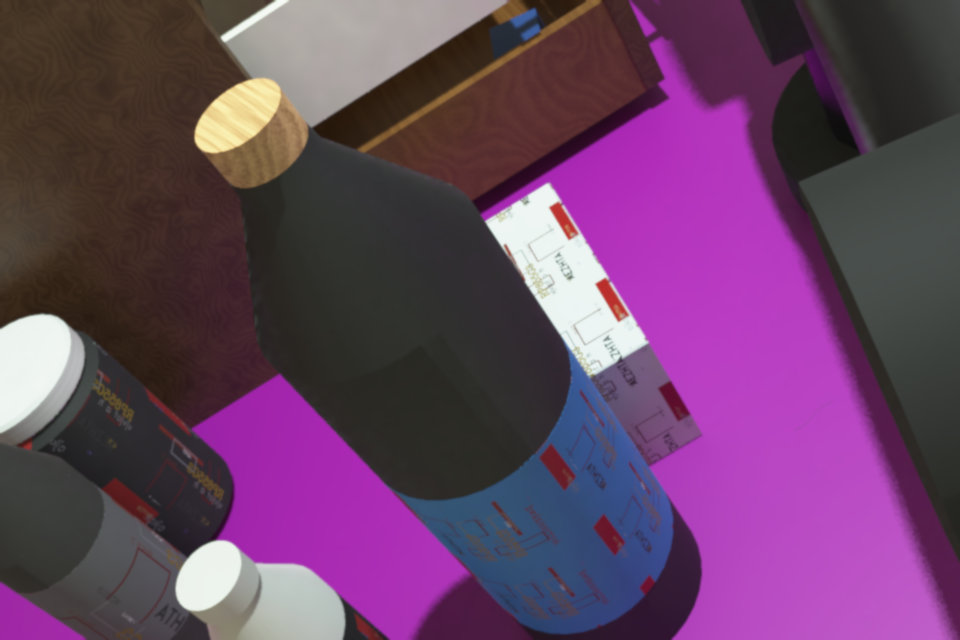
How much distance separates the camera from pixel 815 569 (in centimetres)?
56.5

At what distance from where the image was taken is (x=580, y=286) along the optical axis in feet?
2.02

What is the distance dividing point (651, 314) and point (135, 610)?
11.78 inches

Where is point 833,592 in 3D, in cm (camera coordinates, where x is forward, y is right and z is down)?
(55.5, 15.0, 11.5)

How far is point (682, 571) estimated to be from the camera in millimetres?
567

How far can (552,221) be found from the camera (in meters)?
0.65

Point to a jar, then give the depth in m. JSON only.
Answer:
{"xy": [109, 430], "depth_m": 0.662}

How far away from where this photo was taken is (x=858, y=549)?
562mm

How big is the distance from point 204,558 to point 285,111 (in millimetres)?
211

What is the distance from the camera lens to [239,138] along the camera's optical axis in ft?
1.26

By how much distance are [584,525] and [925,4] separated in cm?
24.8

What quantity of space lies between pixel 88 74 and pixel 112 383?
0.15 metres

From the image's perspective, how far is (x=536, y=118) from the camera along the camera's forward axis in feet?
2.51

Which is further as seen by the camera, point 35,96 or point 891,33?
point 35,96

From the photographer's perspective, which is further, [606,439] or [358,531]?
[358,531]

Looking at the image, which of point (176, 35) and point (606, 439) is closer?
point (606, 439)

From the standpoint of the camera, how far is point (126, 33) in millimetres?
626

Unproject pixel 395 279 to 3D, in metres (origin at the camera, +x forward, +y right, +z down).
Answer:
(0.409, -0.026, -0.013)
